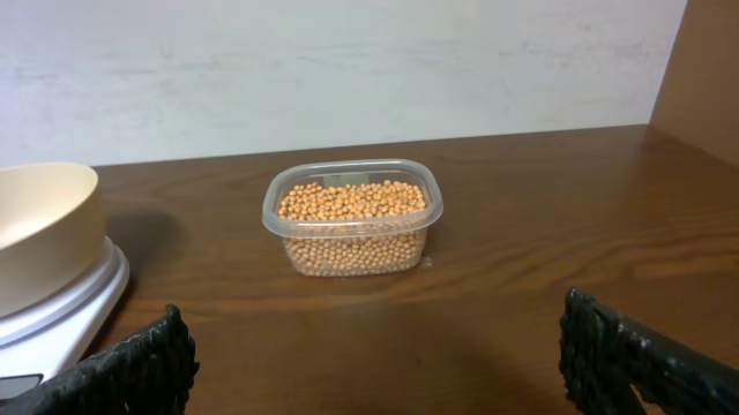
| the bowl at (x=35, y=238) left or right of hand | Left. |
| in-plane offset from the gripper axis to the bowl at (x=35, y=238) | Left 22.7 cm, down 5.4 cm. |
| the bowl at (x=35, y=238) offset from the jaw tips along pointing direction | 14.8 cm. |
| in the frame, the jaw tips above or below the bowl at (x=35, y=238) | Below. |
